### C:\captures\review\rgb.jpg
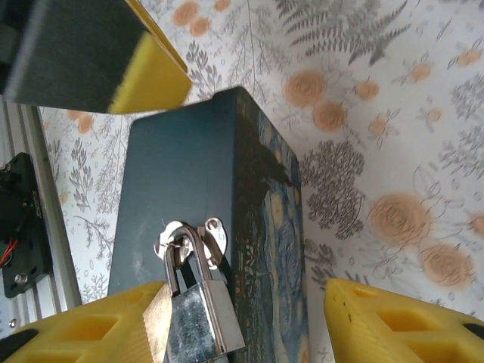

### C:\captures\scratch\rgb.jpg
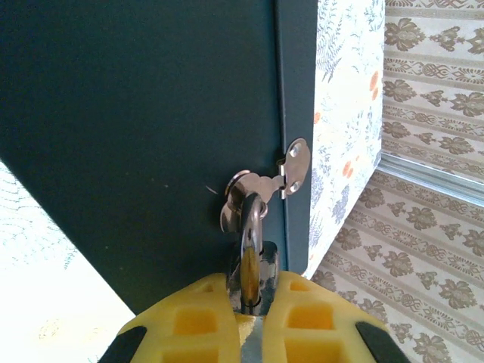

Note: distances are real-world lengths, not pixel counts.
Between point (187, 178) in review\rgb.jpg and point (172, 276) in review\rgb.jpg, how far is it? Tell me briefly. Straight line: 4.8 cm.
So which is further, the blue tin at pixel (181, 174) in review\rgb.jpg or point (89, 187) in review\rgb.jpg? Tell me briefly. The farther one is point (89, 187) in review\rgb.jpg.
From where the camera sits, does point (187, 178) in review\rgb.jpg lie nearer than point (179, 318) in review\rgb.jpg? No
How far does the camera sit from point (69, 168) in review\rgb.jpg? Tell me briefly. About 39.1 cm from the camera.
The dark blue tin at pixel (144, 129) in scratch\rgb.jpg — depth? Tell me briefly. About 6.7 cm.
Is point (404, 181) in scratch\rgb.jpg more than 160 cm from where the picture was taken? No
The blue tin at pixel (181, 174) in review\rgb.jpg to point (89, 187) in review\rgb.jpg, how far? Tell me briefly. My estimate is 26.5 cm.
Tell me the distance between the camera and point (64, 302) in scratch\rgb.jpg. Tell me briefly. It's roughly 22.9 cm from the lens.
